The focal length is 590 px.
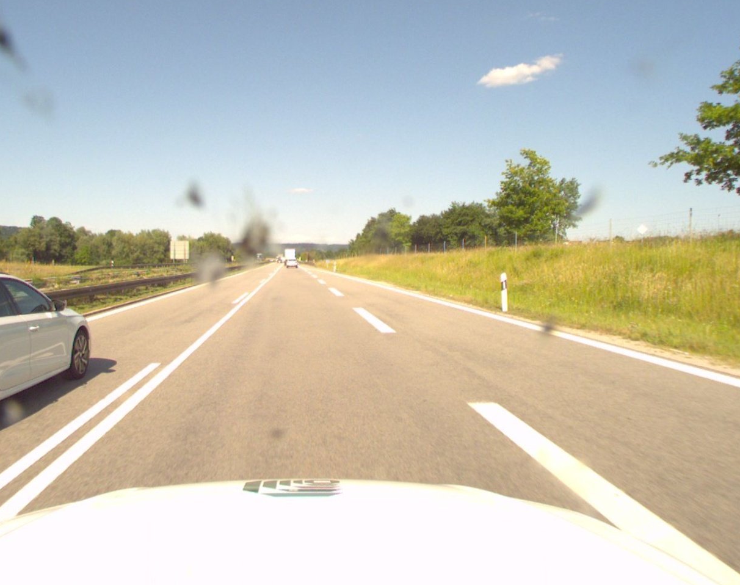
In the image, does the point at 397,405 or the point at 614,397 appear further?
the point at 614,397

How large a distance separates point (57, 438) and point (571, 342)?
861cm

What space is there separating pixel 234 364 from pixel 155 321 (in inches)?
277

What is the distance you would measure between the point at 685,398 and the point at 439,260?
127 feet

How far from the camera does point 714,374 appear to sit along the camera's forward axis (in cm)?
855

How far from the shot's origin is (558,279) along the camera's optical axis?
897 inches

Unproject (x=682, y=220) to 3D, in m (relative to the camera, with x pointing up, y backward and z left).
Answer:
(2.63, -23.12, -10.92)

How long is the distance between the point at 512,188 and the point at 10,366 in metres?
39.1

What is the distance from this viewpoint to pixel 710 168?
72.4 ft

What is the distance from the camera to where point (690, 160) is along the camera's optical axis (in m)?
23.5

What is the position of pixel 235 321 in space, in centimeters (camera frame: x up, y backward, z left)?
(-70, -1417, 338)

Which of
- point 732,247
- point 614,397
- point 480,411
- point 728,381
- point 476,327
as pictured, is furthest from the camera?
point 732,247

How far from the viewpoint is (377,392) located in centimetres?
679

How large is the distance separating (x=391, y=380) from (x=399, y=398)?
983mm

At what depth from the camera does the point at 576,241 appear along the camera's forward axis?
1182 inches

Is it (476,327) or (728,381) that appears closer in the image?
(728,381)

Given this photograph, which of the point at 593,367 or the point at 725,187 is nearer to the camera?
the point at 593,367

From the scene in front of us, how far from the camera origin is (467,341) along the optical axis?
11.0 metres

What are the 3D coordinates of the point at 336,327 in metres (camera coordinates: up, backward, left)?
(-0.74, -13.12, 0.87)

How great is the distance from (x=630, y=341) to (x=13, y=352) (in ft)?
32.9

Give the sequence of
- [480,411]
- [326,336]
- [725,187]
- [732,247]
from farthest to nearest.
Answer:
1. [725,187]
2. [732,247]
3. [326,336]
4. [480,411]

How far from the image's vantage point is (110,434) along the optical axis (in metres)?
4.98

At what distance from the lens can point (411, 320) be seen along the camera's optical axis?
1460 cm
